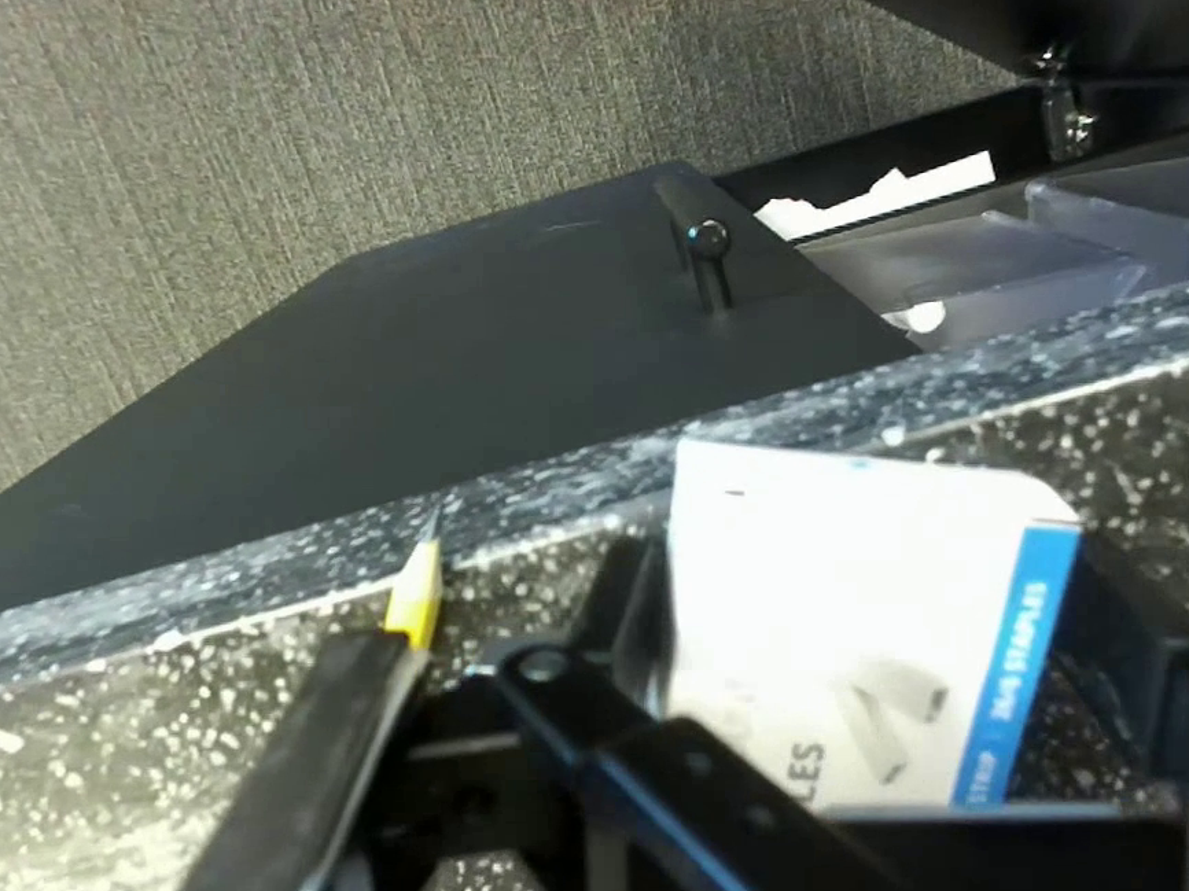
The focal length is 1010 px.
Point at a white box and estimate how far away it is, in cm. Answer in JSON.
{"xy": [840, 599], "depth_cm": 15.2}
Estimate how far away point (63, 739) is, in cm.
16.8
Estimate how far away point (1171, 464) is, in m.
0.16
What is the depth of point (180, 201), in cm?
98.6
